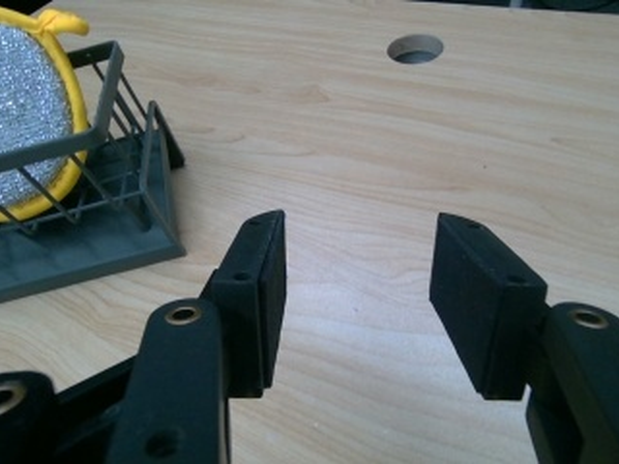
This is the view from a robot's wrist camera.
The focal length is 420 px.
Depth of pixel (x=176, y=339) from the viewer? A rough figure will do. It's 6 cm away.
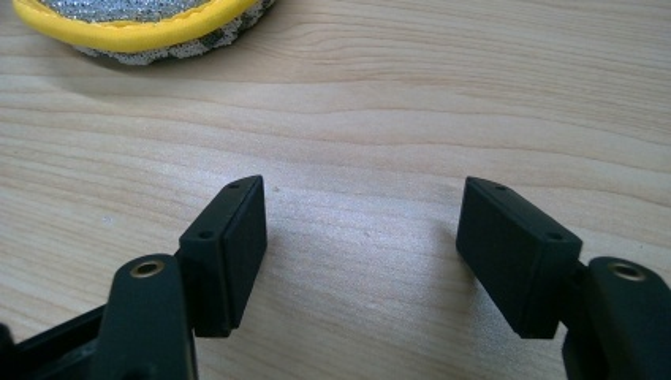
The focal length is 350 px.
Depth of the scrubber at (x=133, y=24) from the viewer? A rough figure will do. It's 12 cm away.
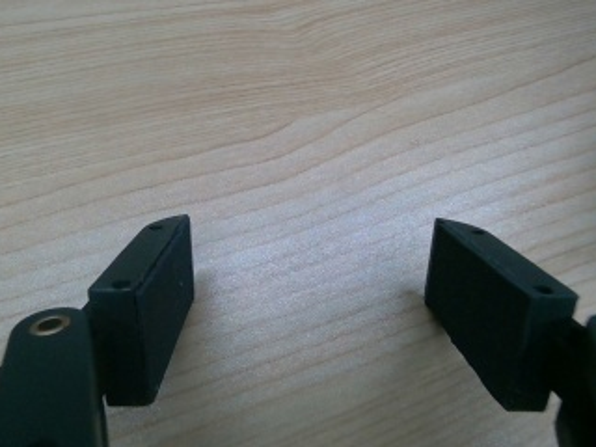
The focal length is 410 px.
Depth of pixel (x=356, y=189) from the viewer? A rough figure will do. It's 13 cm away.
